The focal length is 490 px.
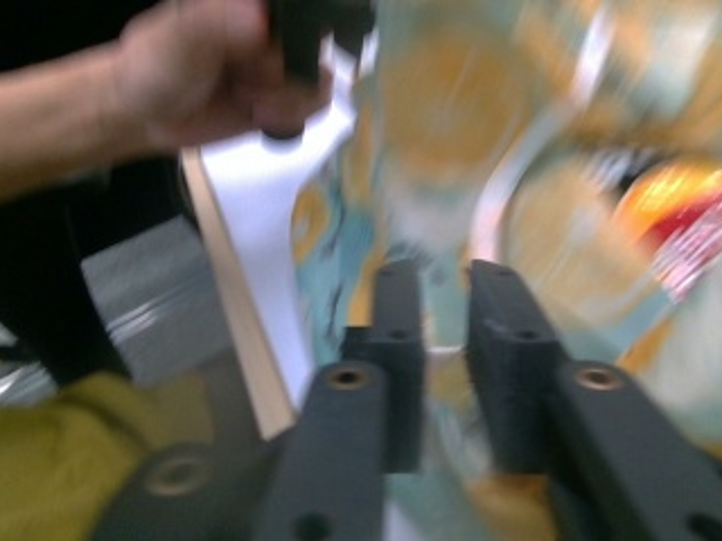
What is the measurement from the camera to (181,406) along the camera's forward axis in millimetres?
373

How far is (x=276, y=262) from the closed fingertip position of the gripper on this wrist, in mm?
199

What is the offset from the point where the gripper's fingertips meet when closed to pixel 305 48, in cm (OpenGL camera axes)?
(-3.8, 9.1, -7.6)

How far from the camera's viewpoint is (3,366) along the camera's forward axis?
53.04 inches

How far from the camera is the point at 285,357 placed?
0.242 metres

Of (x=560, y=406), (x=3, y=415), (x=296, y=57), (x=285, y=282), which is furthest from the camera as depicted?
(x=3, y=415)

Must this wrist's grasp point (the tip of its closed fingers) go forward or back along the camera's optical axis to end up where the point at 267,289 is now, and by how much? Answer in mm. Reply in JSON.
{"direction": "forward", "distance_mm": 171}

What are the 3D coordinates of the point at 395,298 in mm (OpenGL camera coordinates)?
(7, -5, -93)

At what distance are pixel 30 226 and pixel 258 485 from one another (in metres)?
0.422

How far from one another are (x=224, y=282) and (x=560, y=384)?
25.8cm

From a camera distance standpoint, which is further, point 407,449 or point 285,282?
point 285,282

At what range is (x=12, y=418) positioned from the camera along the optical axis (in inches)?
14.27

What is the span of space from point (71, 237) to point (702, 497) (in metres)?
0.484

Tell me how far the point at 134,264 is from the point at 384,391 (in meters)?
1.727

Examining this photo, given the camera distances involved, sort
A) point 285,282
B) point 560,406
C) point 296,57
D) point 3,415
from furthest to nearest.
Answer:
point 3,415 → point 285,282 → point 296,57 → point 560,406

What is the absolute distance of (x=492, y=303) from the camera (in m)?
0.087

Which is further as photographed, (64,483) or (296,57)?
(64,483)

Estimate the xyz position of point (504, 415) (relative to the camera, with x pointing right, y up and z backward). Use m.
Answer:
(0.023, -0.023, -0.076)

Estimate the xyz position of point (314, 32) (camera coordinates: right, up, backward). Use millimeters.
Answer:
(-17, 88, -182)

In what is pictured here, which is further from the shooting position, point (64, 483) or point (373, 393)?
point (64, 483)

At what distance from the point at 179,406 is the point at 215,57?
0.268m

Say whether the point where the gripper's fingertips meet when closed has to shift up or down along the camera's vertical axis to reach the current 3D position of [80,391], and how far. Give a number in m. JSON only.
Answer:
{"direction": "down", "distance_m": 0.087}

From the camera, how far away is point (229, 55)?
19.8 cm

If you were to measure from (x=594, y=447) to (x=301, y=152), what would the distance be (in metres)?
0.357

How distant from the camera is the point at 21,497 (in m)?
0.301

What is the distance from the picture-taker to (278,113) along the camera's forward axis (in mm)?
231

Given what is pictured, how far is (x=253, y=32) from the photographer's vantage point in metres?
0.182
